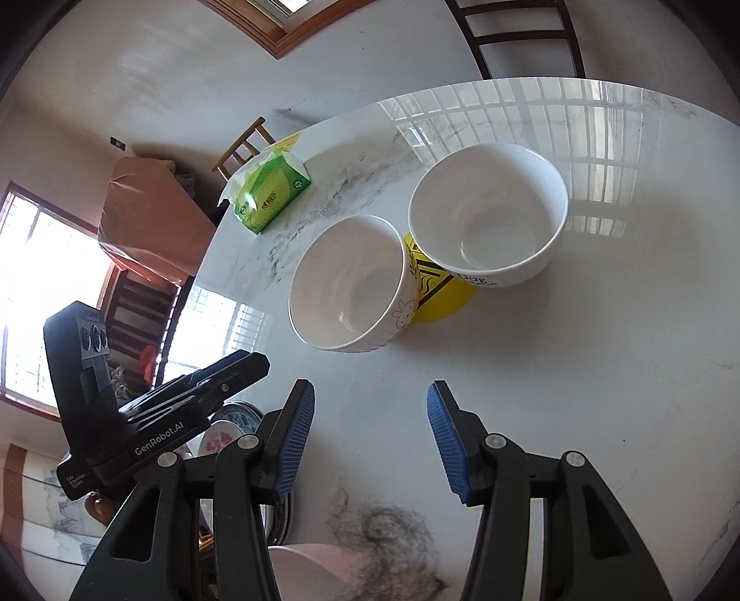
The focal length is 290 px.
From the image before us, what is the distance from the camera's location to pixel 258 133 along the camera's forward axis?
3.676 ft

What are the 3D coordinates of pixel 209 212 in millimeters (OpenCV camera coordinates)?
(-1448, -918, 2173)

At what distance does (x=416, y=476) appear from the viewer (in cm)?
19.4

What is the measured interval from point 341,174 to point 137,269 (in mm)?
2376

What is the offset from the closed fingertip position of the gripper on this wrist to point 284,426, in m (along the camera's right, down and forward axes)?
(-0.029, 0.001, -0.044)

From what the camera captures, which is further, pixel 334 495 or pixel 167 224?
pixel 167 224

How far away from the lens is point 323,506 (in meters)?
0.227

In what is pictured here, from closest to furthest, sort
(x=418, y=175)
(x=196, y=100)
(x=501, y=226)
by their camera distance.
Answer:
(x=501, y=226) → (x=418, y=175) → (x=196, y=100)

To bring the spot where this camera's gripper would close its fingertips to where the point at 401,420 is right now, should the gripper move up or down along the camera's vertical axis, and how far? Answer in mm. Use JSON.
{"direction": "down", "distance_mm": 49}

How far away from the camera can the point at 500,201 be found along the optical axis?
0.210m

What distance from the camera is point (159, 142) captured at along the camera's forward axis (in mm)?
1374

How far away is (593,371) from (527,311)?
68mm

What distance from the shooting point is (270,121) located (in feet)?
3.768

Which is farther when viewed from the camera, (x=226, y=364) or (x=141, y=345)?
(x=141, y=345)

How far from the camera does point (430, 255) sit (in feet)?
0.587

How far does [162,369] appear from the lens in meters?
1.891

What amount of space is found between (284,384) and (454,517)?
8.84 inches

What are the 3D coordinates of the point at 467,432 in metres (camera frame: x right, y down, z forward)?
(0.032, 0.038, 0.082)

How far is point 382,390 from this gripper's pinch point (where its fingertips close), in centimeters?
11.1

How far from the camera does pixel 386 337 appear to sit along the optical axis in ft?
0.692

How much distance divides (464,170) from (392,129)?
22.2cm

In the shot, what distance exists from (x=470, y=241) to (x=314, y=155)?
368 millimetres

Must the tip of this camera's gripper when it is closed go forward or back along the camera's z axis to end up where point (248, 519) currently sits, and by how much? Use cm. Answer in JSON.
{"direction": "back", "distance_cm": 8.1}

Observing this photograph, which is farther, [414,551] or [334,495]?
[334,495]

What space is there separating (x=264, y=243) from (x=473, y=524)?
0.464 m

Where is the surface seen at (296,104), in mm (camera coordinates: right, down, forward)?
(-333, -959, 1011)

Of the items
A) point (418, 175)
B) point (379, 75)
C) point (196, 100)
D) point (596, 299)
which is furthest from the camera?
point (196, 100)
